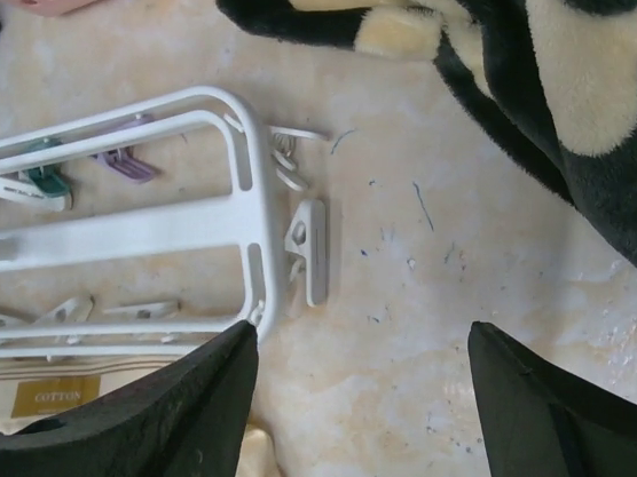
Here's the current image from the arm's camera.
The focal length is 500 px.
The approach depth from the fingertips to the label near [46, 396] is about 5.9 cm.
Measured left/right from the fingertips, the label near [46, 396] sits 21.3 cm left.
